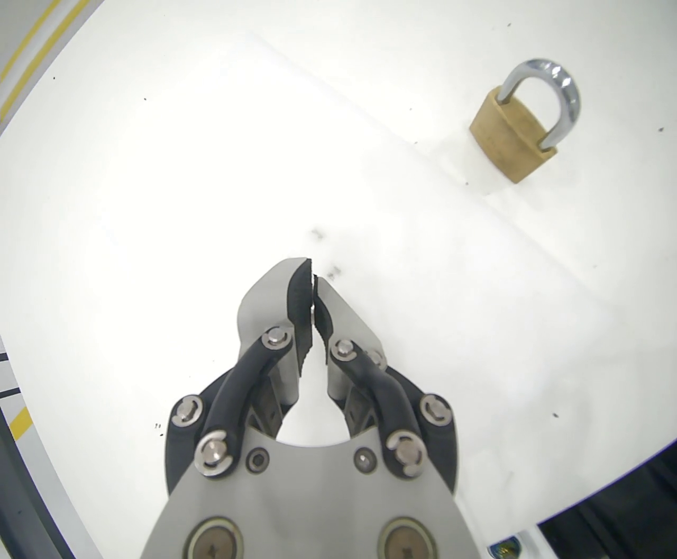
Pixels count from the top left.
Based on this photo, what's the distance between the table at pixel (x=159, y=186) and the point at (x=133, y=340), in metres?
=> Estimated: 0.128 m.
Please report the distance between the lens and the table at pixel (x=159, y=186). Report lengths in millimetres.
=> Depth: 200 mm.
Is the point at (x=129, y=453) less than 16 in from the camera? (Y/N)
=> Y
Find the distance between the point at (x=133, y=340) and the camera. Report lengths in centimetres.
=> Depth: 20.4 cm.
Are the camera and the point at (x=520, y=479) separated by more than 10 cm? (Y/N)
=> Y
